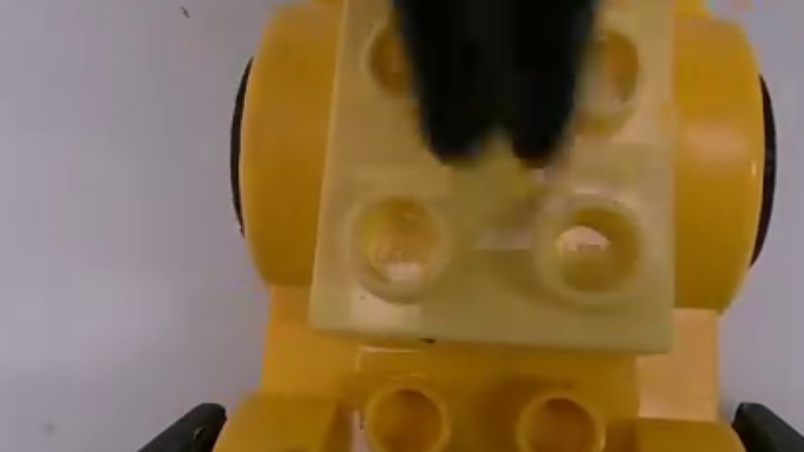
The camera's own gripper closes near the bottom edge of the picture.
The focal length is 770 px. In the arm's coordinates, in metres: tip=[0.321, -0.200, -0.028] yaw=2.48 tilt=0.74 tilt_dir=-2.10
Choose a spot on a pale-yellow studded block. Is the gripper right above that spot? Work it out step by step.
Pale-yellow studded block: at (491, 249)
Going straight down, the gripper lands at: (470, 450)
Error right in the image ≈ 0.006 m
Error up in the image ≈ 0.020 m
Image right, in the arm's axes = (cos(yaw), sin(yaw)) = (cos(2.48), sin(2.48)) = (-0.789, 0.614)
Image up, in the arm's axes = (-sin(yaw), cos(yaw)) = (-0.614, -0.789)
Move = error right × image right + error up × image up = 0.006 × (-0.789, 0.614) + 0.020 × (-0.614, -0.789) = (-0.017, -0.012) m
Goal = tip + move = (0.321, -0.200) + (-0.017, -0.012) = (0.304, -0.212) m
Distance to move = √((-0.017)² + (-0.012)²) = 0.021 m
Lined up (within 0.02 m)? 0.021 ≥ 0.02, so no
